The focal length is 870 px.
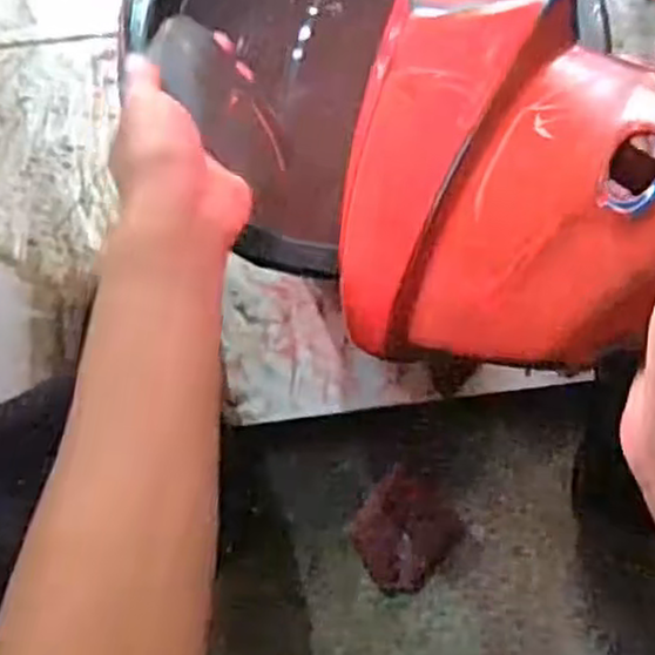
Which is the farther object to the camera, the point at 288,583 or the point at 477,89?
the point at 288,583

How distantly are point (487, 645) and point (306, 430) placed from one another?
241mm

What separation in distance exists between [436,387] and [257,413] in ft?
0.52

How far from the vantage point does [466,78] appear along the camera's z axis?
35.8 centimetres

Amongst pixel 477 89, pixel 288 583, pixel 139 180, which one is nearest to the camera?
pixel 477 89

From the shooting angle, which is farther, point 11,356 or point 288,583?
point 288,583

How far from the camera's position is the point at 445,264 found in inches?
14.87

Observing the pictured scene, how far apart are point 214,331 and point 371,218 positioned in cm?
9.6

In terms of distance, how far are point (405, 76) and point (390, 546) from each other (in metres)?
0.49

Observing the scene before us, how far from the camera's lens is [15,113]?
867 mm

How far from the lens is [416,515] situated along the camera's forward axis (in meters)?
0.78

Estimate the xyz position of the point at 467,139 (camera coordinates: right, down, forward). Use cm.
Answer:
(6.0, -8.0, 35.8)

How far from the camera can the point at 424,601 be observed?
78.2 centimetres

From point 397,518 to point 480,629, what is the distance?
118mm

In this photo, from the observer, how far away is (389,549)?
0.78 metres

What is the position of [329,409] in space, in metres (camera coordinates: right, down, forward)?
(0.005, 0.069, 0.785)

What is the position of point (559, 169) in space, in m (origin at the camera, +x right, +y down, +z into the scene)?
(0.087, -0.059, 0.314)

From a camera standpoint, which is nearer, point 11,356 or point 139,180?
point 139,180

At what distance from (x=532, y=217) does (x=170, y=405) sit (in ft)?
0.61

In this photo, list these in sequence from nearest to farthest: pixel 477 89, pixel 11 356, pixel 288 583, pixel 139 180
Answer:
pixel 477 89
pixel 139 180
pixel 11 356
pixel 288 583

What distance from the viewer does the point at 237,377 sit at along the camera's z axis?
801 millimetres

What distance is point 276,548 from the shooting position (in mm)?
797

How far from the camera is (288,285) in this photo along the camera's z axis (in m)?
0.82
